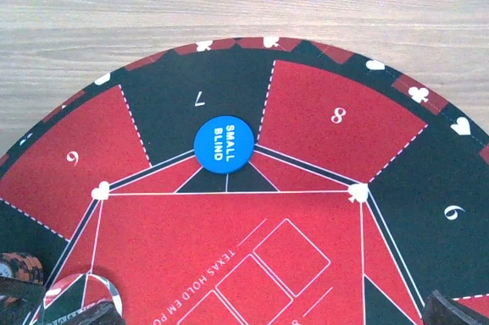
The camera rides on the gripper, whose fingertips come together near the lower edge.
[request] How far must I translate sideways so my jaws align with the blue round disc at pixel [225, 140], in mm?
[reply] About 38 mm left.
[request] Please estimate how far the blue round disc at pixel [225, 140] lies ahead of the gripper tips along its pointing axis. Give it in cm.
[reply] That'd be 18.7 cm.
